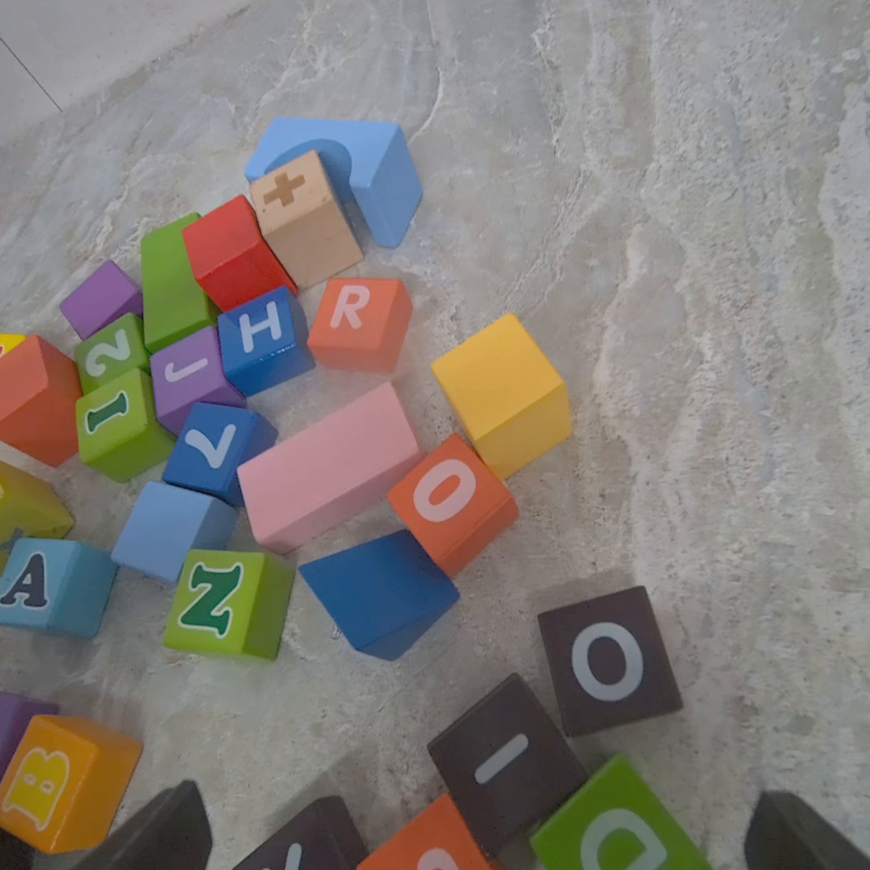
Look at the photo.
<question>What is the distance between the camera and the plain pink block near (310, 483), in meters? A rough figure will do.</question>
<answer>0.19 m.</answer>
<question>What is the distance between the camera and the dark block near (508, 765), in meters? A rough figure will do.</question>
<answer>0.14 m.</answer>
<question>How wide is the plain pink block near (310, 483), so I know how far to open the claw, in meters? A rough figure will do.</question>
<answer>0.03 m.</answer>
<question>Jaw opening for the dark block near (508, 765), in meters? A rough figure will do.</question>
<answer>0.03 m.</answer>
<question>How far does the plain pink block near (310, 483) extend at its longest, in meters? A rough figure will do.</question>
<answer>0.06 m.</answer>
